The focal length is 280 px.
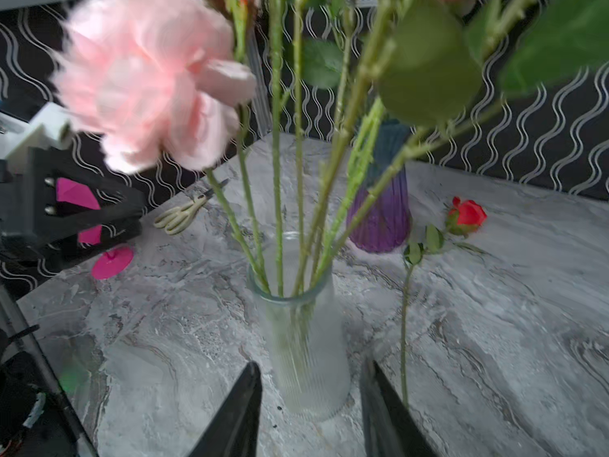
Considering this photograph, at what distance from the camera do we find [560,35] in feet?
0.215

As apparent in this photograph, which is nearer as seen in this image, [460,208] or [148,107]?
[148,107]

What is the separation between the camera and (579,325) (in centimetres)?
34.1

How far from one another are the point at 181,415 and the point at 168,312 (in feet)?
0.495

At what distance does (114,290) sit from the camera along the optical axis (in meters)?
0.492

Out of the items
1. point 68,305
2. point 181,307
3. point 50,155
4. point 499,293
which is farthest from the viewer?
point 68,305

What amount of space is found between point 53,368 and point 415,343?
50.3cm

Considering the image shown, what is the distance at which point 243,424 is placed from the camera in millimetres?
70

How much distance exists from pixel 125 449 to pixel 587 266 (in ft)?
2.120

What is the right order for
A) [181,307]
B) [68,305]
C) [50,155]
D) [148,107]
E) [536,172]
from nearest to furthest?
1. [148,107]
2. [50,155]
3. [181,307]
4. [68,305]
5. [536,172]

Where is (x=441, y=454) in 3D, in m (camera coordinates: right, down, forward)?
(0.136, 0.210, 0.276)

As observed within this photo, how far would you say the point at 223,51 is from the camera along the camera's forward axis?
0.119 metres

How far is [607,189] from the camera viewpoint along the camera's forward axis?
49.2 centimetres

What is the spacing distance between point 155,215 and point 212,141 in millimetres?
596

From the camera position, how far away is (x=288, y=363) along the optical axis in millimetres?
246

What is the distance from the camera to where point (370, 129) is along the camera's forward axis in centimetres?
15.9

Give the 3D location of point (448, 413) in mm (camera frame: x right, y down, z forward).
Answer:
(155, 186, 299)

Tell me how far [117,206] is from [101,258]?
0.401 meters

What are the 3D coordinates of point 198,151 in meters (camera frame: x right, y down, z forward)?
(-0.046, -0.032, 0.120)

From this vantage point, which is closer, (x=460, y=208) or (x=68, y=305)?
(x=460, y=208)

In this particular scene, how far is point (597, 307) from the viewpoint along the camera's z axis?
35.2cm

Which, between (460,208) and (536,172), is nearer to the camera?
(460,208)

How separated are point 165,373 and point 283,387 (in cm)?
18.5
